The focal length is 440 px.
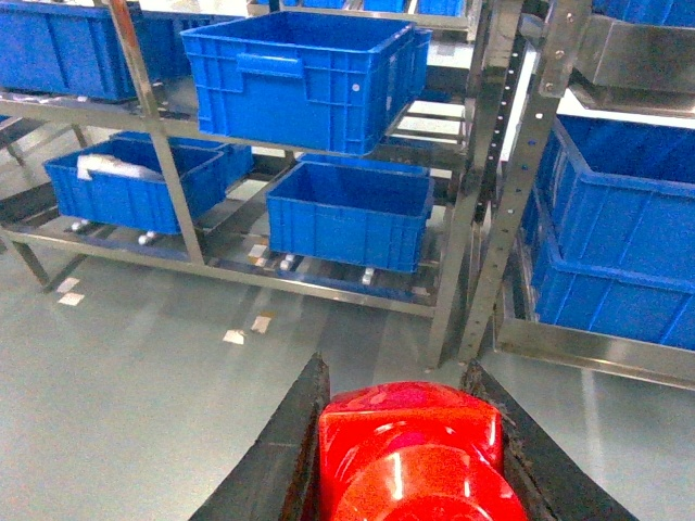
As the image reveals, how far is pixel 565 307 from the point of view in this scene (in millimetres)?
871

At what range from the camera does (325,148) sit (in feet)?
2.40

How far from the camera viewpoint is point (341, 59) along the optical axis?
636mm

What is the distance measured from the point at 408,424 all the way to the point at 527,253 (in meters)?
1.14

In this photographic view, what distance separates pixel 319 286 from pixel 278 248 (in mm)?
182

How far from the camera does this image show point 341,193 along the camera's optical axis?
1407 millimetres

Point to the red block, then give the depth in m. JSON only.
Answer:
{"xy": [411, 452], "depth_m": 0.065}

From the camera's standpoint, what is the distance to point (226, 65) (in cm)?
68.4

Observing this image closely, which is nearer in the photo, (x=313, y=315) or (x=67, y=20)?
(x=67, y=20)

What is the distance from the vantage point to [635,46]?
1.836 feet

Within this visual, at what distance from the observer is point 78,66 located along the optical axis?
3.047 feet

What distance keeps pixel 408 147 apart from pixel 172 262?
73.8cm

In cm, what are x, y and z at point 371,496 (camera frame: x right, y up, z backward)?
(0.3, -3.2, -6.2)

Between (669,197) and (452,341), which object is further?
(452,341)

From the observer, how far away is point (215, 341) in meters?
1.32

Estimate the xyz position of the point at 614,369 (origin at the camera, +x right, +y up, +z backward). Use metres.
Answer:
(0.547, -0.204, -0.908)

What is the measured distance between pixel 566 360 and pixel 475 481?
986 mm

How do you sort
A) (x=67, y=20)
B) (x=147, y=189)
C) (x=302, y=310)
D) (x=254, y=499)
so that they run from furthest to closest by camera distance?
(x=302, y=310), (x=147, y=189), (x=67, y=20), (x=254, y=499)
